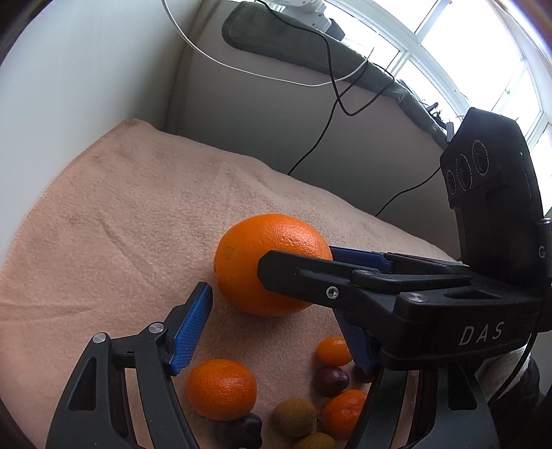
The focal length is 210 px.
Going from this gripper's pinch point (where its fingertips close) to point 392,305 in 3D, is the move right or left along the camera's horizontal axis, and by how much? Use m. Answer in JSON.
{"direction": "right", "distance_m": 0.033}

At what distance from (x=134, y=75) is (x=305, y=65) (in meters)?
0.243

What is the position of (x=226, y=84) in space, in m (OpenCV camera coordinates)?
(-0.074, -0.236, 0.282)

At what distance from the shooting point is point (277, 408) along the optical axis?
0.092 metres

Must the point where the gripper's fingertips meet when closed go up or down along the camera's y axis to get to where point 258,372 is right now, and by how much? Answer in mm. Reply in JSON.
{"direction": "down", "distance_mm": 56}

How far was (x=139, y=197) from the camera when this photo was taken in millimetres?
147

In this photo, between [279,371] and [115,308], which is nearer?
[115,308]

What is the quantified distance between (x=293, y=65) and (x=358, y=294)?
0.336m

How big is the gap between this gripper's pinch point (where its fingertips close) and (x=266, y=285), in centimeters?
4.0

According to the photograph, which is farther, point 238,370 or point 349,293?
point 238,370

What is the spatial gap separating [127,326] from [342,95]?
1.286 feet

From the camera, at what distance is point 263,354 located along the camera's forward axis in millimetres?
121

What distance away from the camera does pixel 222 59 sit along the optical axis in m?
0.249

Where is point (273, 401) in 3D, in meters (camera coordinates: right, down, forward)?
(0.001, 0.110, 0.103)

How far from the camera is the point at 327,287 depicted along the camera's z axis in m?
0.071

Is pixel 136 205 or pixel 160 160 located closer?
pixel 136 205

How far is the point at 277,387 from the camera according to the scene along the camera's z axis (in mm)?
109

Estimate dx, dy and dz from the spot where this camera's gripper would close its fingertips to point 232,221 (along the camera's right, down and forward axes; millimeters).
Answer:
(-32, -41, 45)

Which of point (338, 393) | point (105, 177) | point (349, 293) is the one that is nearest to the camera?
point (349, 293)

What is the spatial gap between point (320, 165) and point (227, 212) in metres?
0.265

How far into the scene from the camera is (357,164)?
1.228ft

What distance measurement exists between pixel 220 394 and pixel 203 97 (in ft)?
1.267

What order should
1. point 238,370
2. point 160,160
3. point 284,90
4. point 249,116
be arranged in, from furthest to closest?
point 249,116
point 284,90
point 160,160
point 238,370

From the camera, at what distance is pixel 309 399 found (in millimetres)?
111

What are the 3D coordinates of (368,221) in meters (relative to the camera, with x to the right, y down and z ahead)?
(0.136, -0.010, 0.277)

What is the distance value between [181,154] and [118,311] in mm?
161

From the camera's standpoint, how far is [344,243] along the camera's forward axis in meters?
0.221
